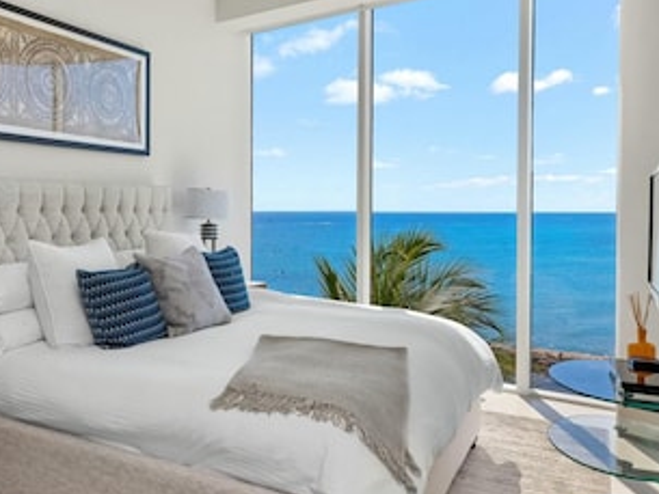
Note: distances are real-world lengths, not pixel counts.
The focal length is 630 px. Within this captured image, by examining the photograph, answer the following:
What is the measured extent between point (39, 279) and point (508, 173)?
3.17 meters

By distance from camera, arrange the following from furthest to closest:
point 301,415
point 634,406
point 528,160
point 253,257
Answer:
point 253,257, point 528,160, point 634,406, point 301,415

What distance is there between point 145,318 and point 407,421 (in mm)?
1156

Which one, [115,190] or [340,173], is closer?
[115,190]

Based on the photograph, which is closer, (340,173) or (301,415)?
(301,415)

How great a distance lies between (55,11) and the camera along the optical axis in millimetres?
3231

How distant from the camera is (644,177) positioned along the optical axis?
11.6 ft

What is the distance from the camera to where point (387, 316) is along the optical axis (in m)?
3.30

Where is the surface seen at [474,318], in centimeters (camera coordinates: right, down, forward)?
(94, 48, 471)

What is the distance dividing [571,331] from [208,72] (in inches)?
123

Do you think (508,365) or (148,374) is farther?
(508,365)

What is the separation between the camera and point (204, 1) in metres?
4.72

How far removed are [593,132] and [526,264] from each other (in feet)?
3.01

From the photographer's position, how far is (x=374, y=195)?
16.0ft

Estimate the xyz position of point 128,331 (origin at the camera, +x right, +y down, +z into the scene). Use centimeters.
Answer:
(-83, 35, 249)

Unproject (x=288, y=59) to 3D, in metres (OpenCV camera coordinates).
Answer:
(-0.36, -1.57, 5.23)

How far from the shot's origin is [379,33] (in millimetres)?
4835

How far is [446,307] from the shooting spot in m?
4.78

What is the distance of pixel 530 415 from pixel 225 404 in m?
2.61

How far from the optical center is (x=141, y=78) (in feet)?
13.0

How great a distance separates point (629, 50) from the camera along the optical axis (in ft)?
11.6

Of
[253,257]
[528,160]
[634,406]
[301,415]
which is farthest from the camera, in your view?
[253,257]

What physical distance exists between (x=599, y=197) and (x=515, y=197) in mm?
471
